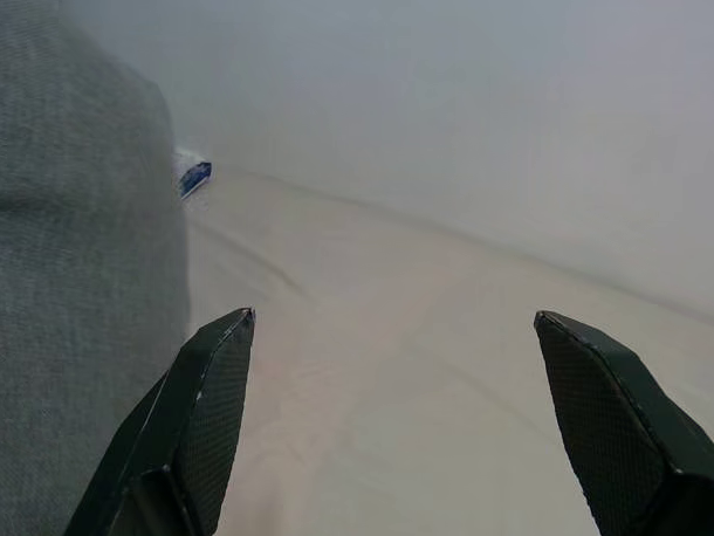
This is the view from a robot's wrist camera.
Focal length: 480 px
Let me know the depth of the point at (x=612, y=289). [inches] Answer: The point at (x=612, y=289) sits about 32.3 inches away.
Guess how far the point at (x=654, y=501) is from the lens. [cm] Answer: 6.9 centimeters, roughly.
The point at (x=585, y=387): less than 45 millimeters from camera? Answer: no
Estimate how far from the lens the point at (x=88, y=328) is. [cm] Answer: It's roughly 16.1 centimeters from the lens.
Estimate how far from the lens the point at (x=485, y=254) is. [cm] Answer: 83.0 centimeters, roughly.
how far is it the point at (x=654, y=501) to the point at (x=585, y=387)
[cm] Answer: ~2.2 centimeters
